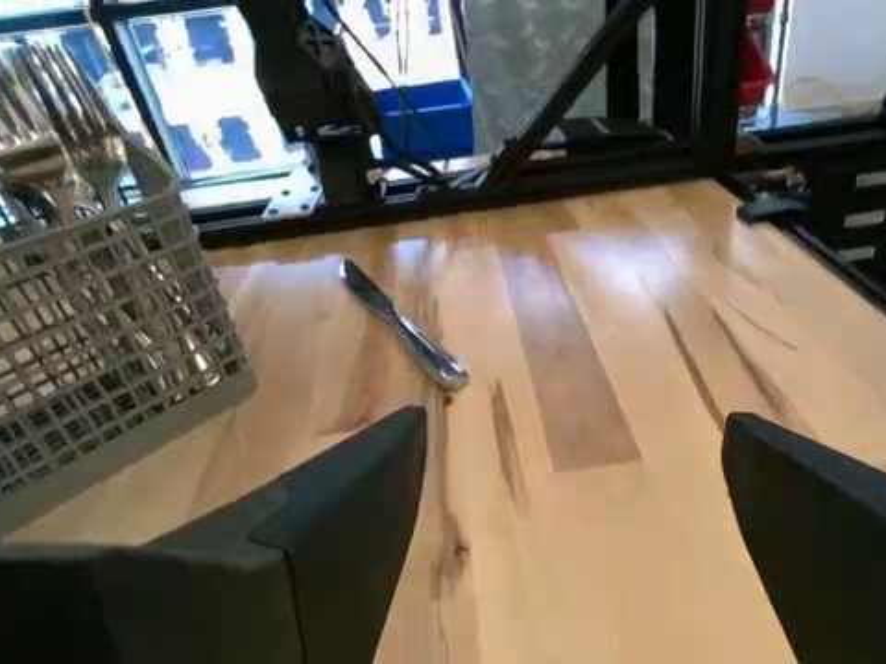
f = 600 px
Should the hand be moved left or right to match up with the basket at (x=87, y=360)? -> Confirmed: left.
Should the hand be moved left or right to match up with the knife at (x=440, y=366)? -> Confirmed: left.
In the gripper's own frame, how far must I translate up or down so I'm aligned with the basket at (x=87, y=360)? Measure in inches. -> It's 2.3 inches down in the gripper's frame.
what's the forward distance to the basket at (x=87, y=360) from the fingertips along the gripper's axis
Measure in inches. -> Approximately 7.1 inches.
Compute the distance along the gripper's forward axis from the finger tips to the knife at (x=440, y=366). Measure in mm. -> The knife at (x=440, y=366): 248 millimetres.
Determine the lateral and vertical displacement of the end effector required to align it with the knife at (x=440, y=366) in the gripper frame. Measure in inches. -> Move 2.4 inches left and 3.5 inches down.
